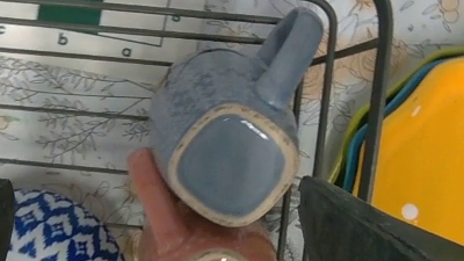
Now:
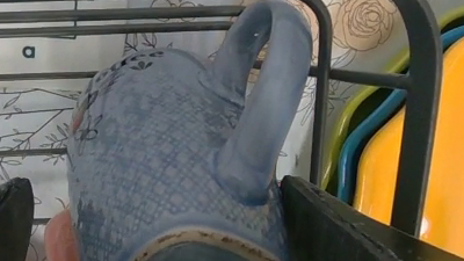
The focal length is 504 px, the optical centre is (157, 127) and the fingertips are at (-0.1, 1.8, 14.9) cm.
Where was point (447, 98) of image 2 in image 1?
[432, 111]
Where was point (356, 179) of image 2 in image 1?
[358, 168]
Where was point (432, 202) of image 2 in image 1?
[420, 194]
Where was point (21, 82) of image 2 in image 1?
[117, 73]
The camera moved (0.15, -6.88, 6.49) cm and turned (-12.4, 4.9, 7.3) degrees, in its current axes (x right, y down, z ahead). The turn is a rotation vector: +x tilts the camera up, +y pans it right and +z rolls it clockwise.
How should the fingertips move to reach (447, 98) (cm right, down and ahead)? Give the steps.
In image 1: (432, 111)
Lens distortion: small
Without the rotation = (432, 111) rotated by (12.4, -4.9, -7.3) degrees = (376, -30)
Parallax in y = -30 - 98 = -128 px
Pixels from centre = -30 - 127 = -157 px
Depth = (focal length * move down - pixels from centre * move ahead) / parallax = (504 * (-6.88) - (-157) * 6.49) / (-128) = (-3467.52 - (-1018.93)) / (-128) = -2448.59 / (-128) = 19.1 cm
Right of the camera = (x - centre x) * depth / focal length = (447 - 157) * 19.1 / 504 = 11.0 cm
Down from the camera = (y - centre y) * depth / focal length = (98 - 127) * 19.1 / 504 = -1.1 cm
From the fingertips = (right, down, depth) - fingertips = (11.0, -1.1, 19.1) - (-0.1, 1.8, 14.9) = (11.1, -2.9, 4.2) cm
Between the fingers? no
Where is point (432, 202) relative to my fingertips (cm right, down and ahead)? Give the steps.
In image 1: (420, 194)
Lens distortion: small
Without the rotation = (420, 194) rotated by (12.4, -4.9, -7.3) degrees = (367, 54)
Parallax in y = 54 - 202 = -148 px
Pixels from centre = 54 - 127 = -73 px
Depth = (focal length * move down - pixels from centre * move ahead) / parallax = (504 * (-6.88) - (-73) * 6.49) / (-148) = (-3467.52 - (-473.77)) / (-148) = -2993.75 / (-148) = 20.2 cm
Right of the camera = (x - centre x) * depth / focal length = (432 - 157) * 20.2 / 504 = 11.0 cm
Down from the camera = (y - centre y) * depth / focal length = (202 - 127) * 20.2 / 504 = 3.0 cm
From the fingertips = (right, down, depth) - fingertips = (11.0, 3.0, 20.2) - (-0.1, 1.8, 14.9) = (11.1, 1.2, 5.3) cm
Between the fingers? no
